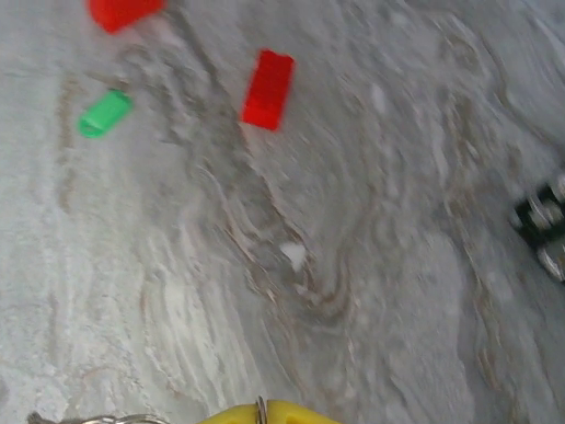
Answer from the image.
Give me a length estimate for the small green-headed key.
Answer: Around 4.7 centimeters long.
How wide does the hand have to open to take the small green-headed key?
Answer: 2.3 centimeters
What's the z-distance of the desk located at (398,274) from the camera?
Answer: Approximately 32.4 centimeters.
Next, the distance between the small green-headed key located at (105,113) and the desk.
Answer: My estimate is 25.4 centimeters.
